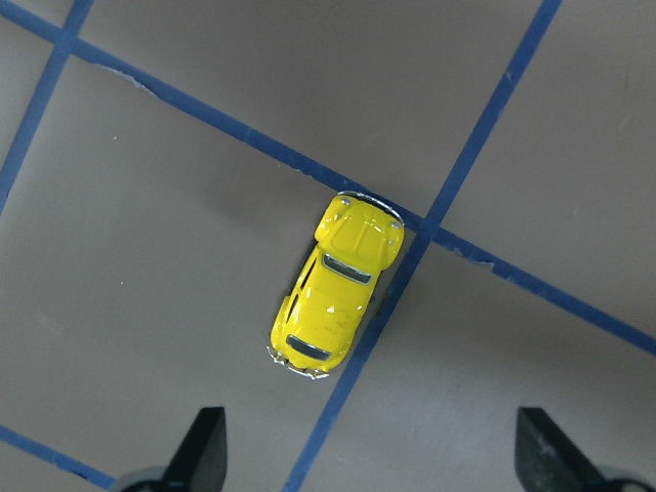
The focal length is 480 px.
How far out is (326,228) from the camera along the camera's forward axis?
264 mm

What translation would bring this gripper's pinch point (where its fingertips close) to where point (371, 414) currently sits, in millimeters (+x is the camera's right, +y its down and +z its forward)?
(14, 49, 143)

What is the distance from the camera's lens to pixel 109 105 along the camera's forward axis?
0.277 metres

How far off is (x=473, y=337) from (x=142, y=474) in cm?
22.9

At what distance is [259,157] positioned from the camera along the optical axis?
282mm

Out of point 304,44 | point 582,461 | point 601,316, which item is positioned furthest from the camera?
point 601,316

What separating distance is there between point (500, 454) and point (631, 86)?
24.0 centimetres

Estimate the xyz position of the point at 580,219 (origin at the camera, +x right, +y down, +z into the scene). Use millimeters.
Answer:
(151, -17, 287)

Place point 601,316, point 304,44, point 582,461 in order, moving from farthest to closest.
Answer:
point 601,316 → point 304,44 → point 582,461

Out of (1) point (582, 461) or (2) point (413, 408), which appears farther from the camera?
(2) point (413, 408)

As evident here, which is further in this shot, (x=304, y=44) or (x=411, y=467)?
(x=411, y=467)

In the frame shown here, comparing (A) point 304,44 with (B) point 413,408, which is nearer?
(A) point 304,44

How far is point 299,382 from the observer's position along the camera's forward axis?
0.301 meters

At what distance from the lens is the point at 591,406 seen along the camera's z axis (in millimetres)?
303

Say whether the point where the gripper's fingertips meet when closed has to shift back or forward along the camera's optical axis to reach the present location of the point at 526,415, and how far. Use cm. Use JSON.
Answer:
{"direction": "back", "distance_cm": 2.2}

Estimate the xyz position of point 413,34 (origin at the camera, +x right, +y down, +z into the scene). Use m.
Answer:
(0.048, -0.123, 0.273)

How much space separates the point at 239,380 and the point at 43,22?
0.241 metres

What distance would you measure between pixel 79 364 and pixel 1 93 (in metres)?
0.168

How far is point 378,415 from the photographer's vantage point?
0.304 meters

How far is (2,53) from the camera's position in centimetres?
27.3

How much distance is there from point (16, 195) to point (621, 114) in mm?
362

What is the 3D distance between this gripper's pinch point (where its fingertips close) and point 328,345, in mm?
100

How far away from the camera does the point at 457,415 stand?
0.304 m

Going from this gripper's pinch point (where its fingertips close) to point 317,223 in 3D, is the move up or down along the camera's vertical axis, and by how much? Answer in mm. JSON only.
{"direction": "up", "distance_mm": 72}

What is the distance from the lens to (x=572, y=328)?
0.296 m

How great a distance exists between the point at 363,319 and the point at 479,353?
0.250 feet

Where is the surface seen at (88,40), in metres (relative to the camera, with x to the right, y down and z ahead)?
(-0.139, -0.119, 0.272)
